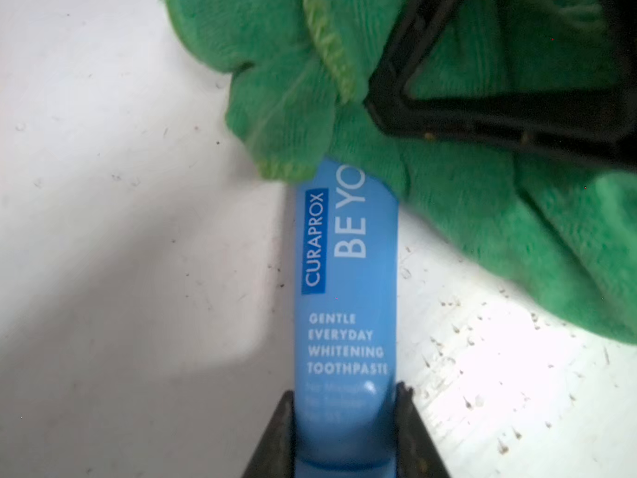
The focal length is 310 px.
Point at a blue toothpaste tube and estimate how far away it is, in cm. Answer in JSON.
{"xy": [346, 206], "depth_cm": 9.3}
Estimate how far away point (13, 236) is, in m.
0.12
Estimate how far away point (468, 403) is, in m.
0.11
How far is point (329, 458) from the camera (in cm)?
8.3
